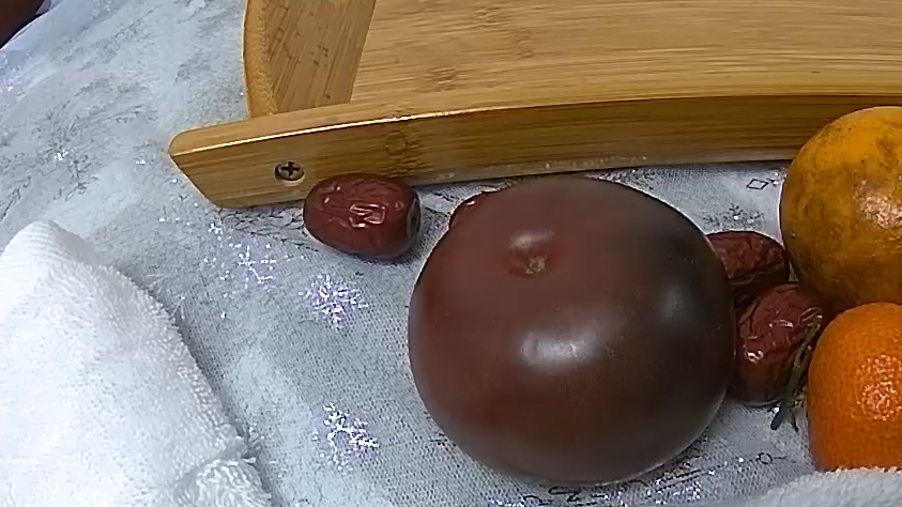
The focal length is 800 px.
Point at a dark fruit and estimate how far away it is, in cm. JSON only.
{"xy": [572, 320], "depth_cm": 13.8}
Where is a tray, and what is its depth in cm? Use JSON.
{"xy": [561, 11], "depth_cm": 25.9}
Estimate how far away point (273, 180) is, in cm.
20.3
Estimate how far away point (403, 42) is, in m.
0.25
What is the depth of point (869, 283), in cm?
16.3
